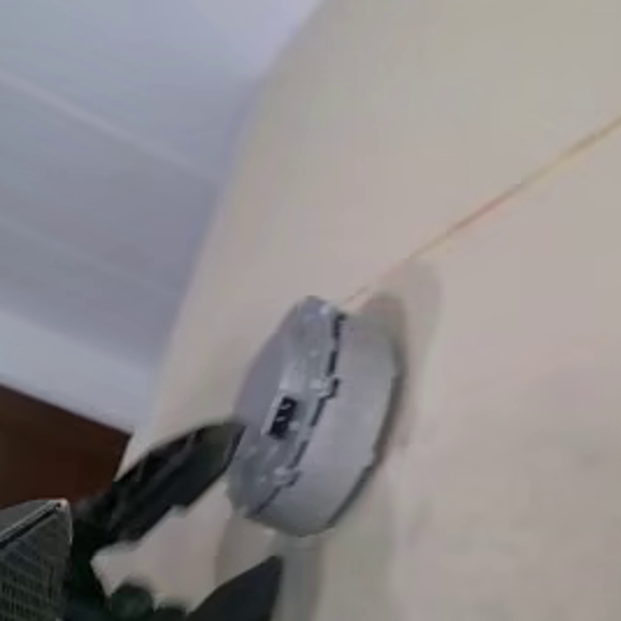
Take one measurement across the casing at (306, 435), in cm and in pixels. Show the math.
Actual size ≈ 8.3 cm
Opposite edges: (278, 532), (343, 311)
Size in the image = √((343 - 278)² + (532 - 311)²) = 230 px
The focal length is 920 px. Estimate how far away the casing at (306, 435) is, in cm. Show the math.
Distance = focal length · actual size / size in the image = 920 · 8.3 / 230 = 33.2 cm
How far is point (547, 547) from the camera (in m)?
0.215
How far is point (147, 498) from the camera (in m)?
0.320
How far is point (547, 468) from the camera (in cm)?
22.5
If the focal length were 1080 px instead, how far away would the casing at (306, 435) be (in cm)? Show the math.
Distance = focal length · actual size / size in the image = 1080 · 8.3 / 230 = 39.0 cm
